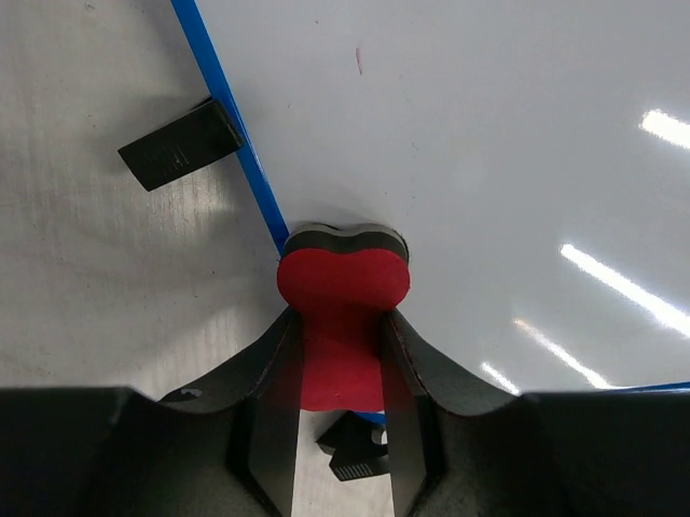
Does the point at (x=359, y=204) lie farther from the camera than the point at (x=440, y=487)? Yep
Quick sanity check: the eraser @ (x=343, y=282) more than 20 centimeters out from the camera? Nope
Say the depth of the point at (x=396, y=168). Approximately 14.2 centimeters
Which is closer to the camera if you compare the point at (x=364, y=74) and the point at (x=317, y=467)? The point at (x=364, y=74)
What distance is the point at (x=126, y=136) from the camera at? Approximately 12.2 centimeters
